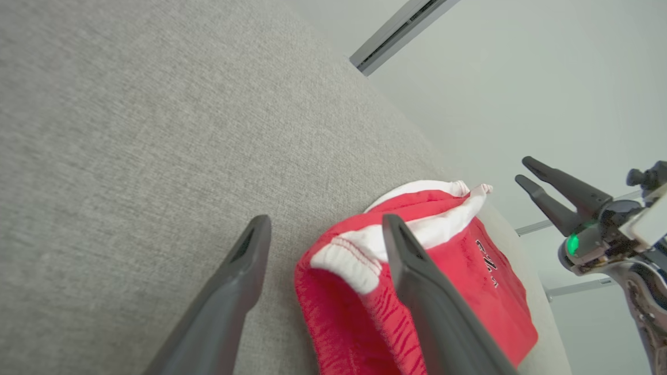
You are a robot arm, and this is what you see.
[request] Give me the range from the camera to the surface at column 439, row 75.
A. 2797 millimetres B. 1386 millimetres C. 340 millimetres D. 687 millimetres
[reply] D
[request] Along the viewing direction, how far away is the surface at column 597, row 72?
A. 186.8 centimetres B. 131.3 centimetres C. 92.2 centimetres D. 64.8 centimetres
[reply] D
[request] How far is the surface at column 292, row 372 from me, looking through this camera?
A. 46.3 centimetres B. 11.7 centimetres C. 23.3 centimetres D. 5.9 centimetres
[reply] B
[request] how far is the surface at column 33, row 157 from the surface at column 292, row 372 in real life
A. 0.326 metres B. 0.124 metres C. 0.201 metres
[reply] B
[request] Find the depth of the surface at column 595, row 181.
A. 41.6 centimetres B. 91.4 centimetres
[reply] B
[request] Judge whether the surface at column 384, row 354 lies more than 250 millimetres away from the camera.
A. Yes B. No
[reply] B
